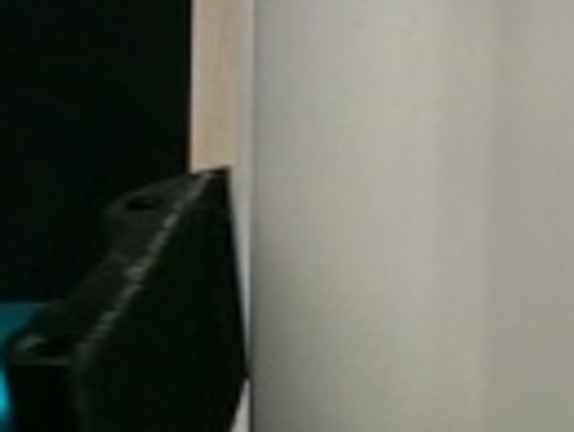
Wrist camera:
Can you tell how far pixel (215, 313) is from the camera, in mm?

Approx. 98 mm

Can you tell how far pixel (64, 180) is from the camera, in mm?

Approx. 412 mm

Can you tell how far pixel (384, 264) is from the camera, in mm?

Approx. 79 mm

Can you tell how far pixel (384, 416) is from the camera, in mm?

Approx. 78 mm

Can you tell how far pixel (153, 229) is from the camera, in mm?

Approx. 94 mm

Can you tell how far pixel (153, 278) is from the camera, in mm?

Approx. 88 mm

